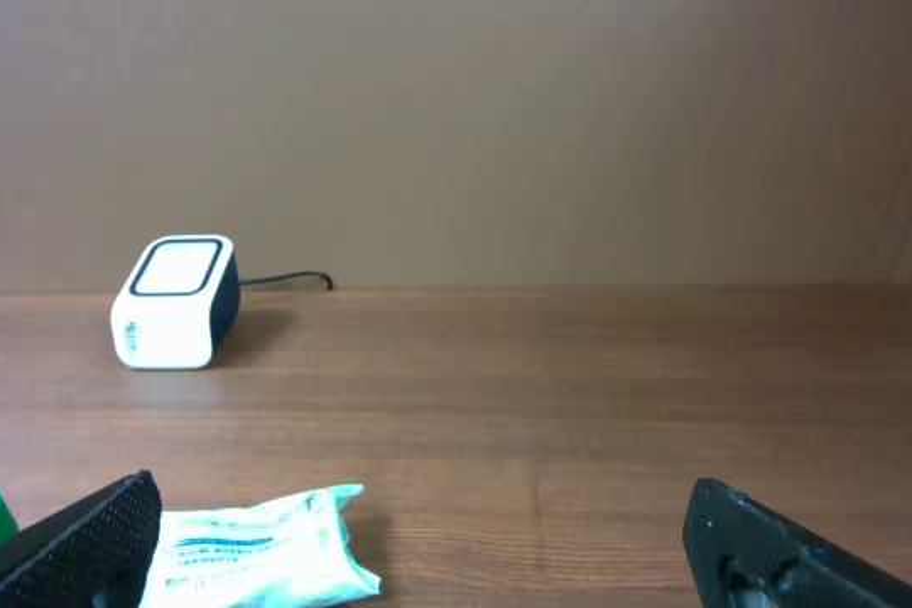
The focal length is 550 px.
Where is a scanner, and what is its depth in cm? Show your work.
Location: (178, 303)
Endpoints: (114, 302), (238, 302)
Size in the image = 238 − 114 = 124 px
True size ≈ 10.7 cm
Distance from the camera = focal length × true size ÷ size in the image = 550 × 10.7 ÷ 124 = 47.5 cm
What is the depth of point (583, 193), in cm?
58.5
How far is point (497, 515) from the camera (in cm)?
33.0
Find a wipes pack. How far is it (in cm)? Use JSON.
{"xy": [267, 544], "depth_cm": 27.9}
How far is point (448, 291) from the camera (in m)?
0.63
